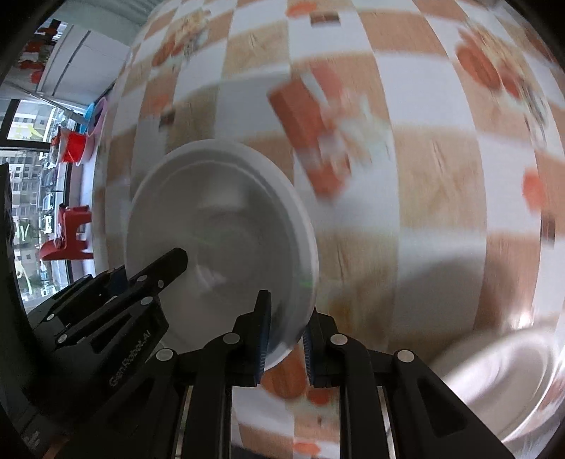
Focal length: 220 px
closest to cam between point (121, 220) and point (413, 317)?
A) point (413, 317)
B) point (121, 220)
A
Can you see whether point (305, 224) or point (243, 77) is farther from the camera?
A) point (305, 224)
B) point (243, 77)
B
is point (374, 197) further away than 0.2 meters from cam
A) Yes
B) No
B
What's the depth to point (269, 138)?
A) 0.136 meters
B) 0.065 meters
A
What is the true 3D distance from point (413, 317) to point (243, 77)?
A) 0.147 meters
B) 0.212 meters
B
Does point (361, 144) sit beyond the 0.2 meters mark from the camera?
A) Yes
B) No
B
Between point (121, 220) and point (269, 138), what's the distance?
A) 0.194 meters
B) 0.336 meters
A
